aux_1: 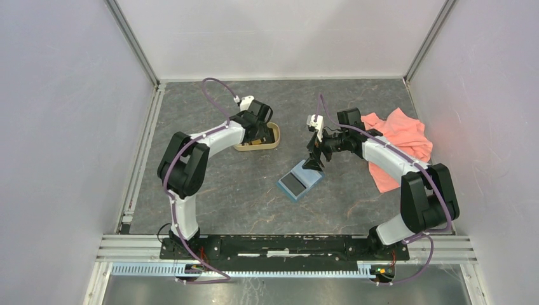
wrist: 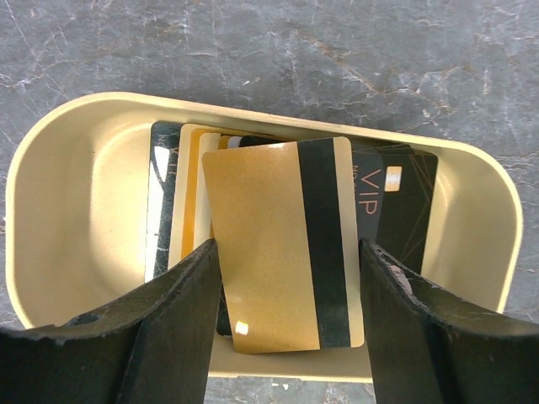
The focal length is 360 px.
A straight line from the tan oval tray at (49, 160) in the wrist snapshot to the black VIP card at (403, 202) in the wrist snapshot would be 141 mm long.
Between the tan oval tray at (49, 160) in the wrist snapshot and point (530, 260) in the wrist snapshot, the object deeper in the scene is point (530, 260) in the wrist snapshot.
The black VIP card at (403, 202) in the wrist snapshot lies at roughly 158 mm from the camera.
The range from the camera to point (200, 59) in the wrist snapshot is 161 mm.
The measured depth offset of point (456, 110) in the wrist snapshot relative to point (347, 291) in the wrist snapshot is 31 mm.
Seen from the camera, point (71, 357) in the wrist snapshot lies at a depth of 49 mm.
